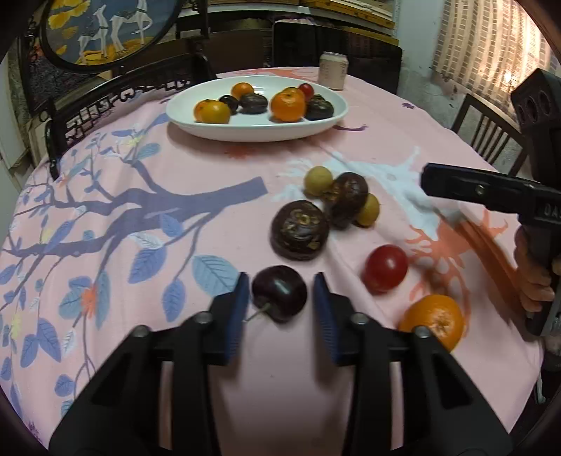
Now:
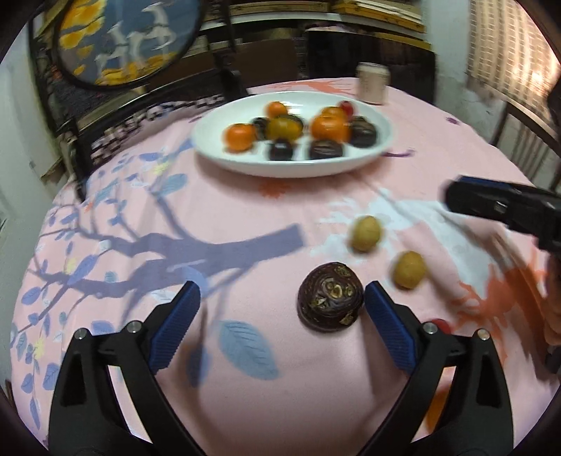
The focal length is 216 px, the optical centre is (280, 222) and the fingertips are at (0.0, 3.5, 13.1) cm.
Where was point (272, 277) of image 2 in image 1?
[241, 217]
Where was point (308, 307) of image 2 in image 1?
[279, 232]
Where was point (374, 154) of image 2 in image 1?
[327, 122]
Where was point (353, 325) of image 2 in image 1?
[318, 253]
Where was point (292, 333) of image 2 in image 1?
[262, 261]
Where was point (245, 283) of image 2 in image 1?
[216, 223]
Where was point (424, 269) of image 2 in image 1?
[378, 212]
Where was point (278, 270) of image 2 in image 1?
[246, 211]
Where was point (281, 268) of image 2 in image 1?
[248, 210]
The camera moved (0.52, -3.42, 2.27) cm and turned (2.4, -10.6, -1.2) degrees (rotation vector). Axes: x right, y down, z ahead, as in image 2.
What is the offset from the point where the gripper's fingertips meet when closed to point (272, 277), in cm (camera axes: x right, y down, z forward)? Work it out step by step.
In image 1: (241, 217)
Lens distortion: small
Corrected for the turn = (241, 217) rotated by (-2.4, 10.6, 1.2) degrees = (281, 226)
Shift in y = 226 - 277 = -51 px
Pixels from centre = 226 - 222 = 4 px
Depth = (focal length * move down - pixels from centre * move ahead) / shift = (216 * (-3.42) - 4 * 2.27) / (-51) = (-738.72 - 9.08) / (-51) = -747.8 / (-51) = 14.7 cm
Right of the camera = (x - centre x) * depth / focal length = (272 - 280) * 14.7 / 216 = -0.5 cm
Down from the camera = (y - centre y) * depth / focal length = (277 - 222) * 14.7 / 216 = 3.7 cm
From the fingertips = (right, down, depth) - fingertips = (-0.5, 3.7, 14.7) - (0.0, 3.5, 13.1) = (-0.5, 0.2, 1.6) cm
Between the fingers? no
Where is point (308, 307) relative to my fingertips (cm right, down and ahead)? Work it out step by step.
In image 1: (279, 232)
Lens distortion: too large to triangulate
Depth ~ 11.2 cm
Right of the camera ~ 1.6 cm
Down from the camera ~ 4.7 cm
From the fingertips = (right, down, depth) - fingertips = (1.6, 4.7, 11.2) - (0.0, 3.5, 13.1) = (1.6, 1.2, -1.9) cm
Between the fingers? yes
